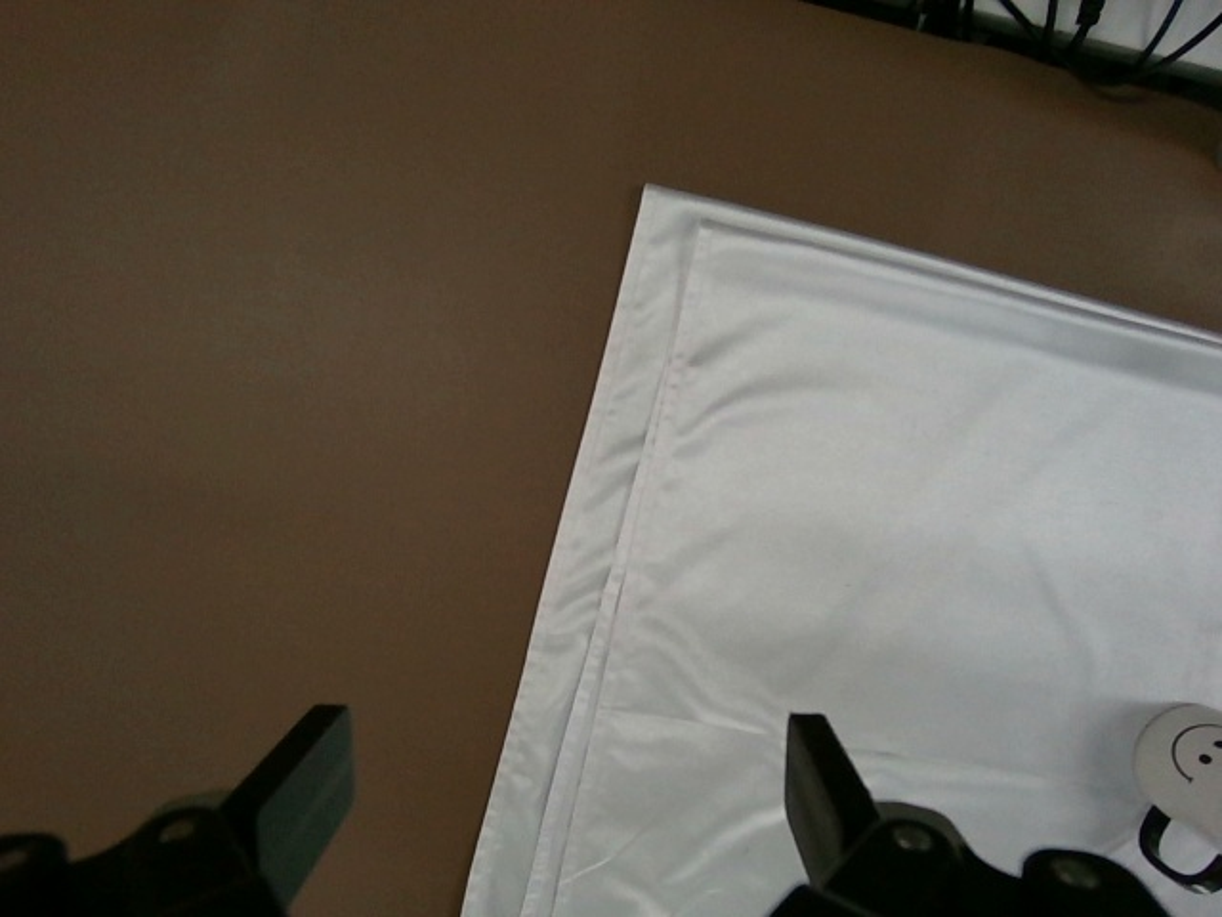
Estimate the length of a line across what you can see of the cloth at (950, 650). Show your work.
True size ≈ 47.7 cm
Opposite edges: (555, 549), (1164, 705)
Apparent size = √((1164 − 555)² + (705 − 549)²) = 629 px
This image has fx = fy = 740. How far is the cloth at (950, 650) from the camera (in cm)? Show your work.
Distance from the camera = focal length × true size / apparent size = 740 × 47.7 / 629 = 56.1 cm
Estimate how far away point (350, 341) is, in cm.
51.8
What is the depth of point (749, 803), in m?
0.548
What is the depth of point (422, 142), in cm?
51.3
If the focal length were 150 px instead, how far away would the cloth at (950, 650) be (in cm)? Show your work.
Distance from the camera = focal length × true size / apparent size = 150 × 47.7 / 629 = 11.4 cm
